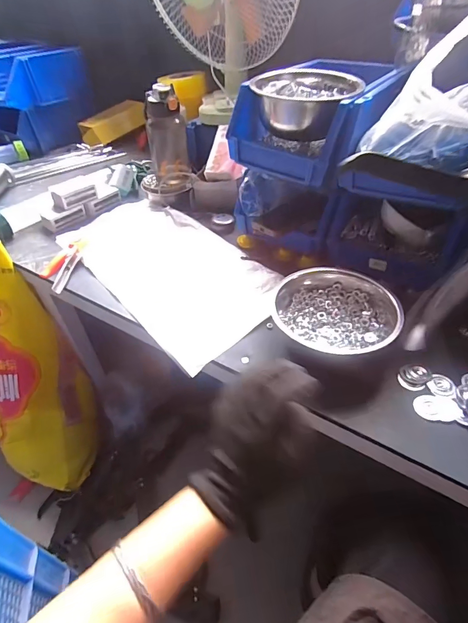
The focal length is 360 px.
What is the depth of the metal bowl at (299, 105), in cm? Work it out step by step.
Edge pixels: (248, 81), (364, 89)
True span ≈ 20.5 cm
Span in the image = √((364 - 248)² + (89 - 81)²) = 116 px
Distance = focal length × true span / span in the image = 360 × 20.5 / 116 = 63.6 cm
